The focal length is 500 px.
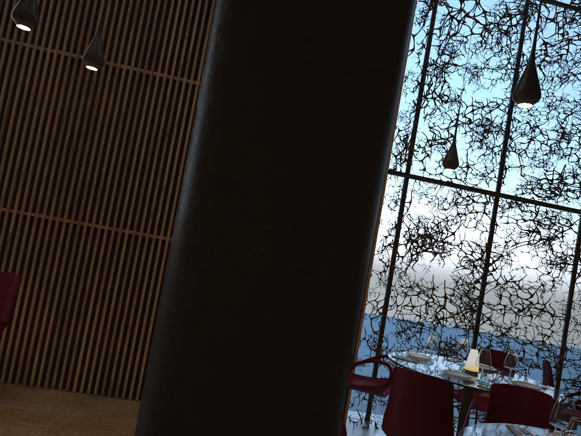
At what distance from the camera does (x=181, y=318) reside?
0.64 meters

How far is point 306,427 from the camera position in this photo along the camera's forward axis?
628mm

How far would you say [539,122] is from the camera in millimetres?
7263

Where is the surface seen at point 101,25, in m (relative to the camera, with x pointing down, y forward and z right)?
(-1.89, 4.60, -1.73)

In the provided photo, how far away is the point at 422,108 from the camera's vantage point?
23.0ft

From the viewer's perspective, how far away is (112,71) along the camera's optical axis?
6.00 m

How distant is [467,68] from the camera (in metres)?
7.06

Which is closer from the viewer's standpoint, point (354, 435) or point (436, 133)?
point (354, 435)

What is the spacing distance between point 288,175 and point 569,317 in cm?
778

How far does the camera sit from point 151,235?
596 centimetres

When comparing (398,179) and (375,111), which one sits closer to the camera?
(375,111)

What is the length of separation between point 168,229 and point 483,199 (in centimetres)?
433

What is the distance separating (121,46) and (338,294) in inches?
242

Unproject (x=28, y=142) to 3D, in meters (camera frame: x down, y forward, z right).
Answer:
(-1.02, 5.79, -3.01)

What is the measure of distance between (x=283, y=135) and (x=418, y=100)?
6.76 meters

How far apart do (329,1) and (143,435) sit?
603 millimetres

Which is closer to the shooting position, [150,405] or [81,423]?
[150,405]

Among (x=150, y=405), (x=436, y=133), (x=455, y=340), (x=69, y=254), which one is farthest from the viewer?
(x=436, y=133)

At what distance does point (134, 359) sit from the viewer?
593cm

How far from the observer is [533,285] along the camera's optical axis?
7.16 m

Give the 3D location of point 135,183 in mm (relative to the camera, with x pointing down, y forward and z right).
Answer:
(-572, 5945, -1828)

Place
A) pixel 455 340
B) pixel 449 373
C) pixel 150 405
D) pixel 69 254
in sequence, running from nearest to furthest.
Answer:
pixel 150 405 < pixel 449 373 < pixel 69 254 < pixel 455 340

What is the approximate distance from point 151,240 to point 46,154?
5.11 ft
